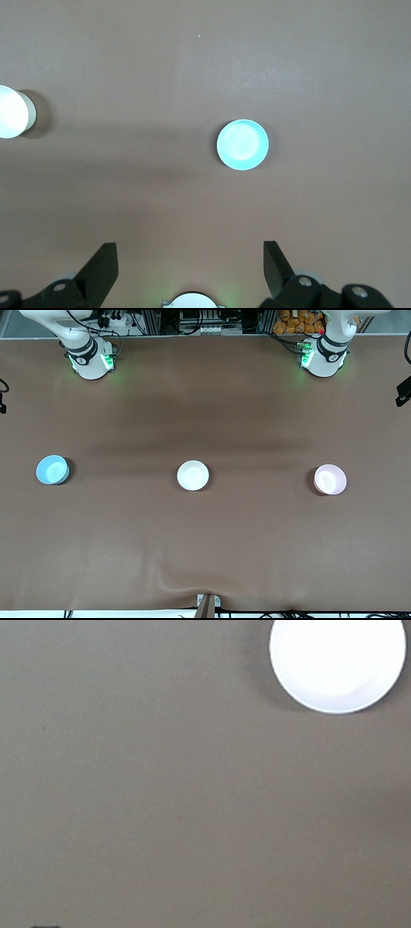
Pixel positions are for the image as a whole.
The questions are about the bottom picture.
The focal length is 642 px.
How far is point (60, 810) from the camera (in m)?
0.64
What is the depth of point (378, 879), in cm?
63.9
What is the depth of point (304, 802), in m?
0.63
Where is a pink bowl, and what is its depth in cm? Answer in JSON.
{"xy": [337, 647], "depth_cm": 60.4}
